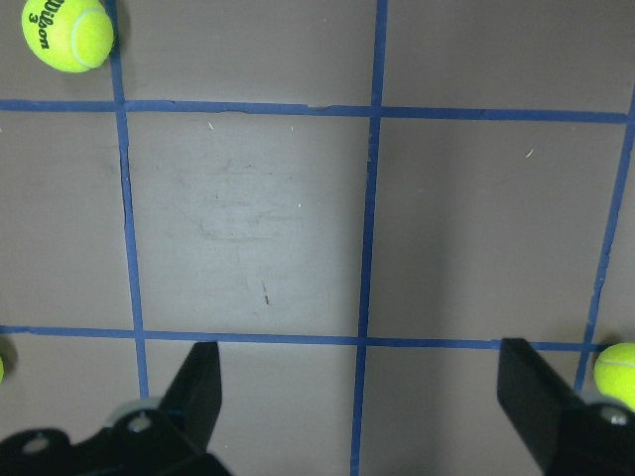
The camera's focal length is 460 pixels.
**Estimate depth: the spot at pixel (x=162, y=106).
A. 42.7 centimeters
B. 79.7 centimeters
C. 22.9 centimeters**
A. 42.7 centimeters

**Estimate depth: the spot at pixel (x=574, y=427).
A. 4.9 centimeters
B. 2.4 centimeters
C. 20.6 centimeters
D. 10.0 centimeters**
D. 10.0 centimeters

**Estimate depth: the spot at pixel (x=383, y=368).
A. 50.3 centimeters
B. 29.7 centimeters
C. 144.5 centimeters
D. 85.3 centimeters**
A. 50.3 centimeters

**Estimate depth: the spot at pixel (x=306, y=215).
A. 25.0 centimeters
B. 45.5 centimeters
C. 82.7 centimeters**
B. 45.5 centimeters

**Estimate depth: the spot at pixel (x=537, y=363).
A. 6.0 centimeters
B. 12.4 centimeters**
B. 12.4 centimeters

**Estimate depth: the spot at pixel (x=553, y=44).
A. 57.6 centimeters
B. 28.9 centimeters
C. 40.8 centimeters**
C. 40.8 centimeters

